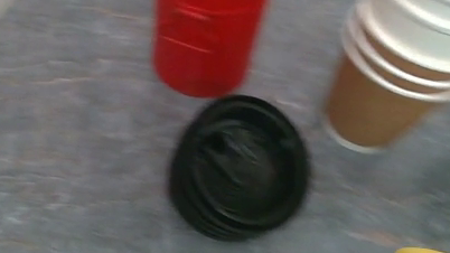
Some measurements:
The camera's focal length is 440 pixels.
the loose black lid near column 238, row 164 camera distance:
294 millimeters
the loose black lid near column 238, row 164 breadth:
97 millimeters
